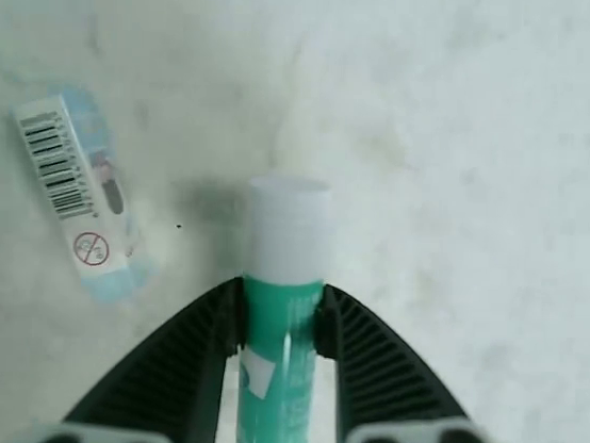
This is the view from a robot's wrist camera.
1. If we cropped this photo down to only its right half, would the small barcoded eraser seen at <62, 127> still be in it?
no
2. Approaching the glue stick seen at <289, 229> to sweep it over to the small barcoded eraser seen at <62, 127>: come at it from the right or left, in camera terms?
right
